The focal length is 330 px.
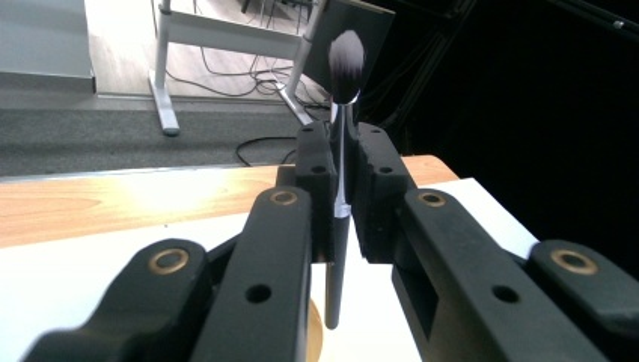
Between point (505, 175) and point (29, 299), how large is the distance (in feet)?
4.911

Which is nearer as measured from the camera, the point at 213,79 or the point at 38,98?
the point at 38,98

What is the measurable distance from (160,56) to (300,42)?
76.1 cm

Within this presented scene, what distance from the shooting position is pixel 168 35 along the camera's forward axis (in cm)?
143.2

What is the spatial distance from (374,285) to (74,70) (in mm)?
1547

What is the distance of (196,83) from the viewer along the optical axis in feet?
5.968

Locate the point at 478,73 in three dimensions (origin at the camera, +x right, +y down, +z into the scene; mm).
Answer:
(715, -477, 1443)

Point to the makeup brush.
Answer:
[341,181]

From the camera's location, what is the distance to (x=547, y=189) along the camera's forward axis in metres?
1.229

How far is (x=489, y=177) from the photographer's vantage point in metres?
1.411

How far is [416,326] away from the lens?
2.93 inches

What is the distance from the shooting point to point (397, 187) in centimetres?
8.6

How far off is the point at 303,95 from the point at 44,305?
2.085 metres

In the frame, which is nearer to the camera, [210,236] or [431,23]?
[210,236]

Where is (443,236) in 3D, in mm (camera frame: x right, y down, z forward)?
(25, 11, 65)

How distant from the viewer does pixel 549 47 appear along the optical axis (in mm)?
1189

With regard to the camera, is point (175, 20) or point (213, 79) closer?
point (175, 20)

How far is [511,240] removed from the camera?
559 mm
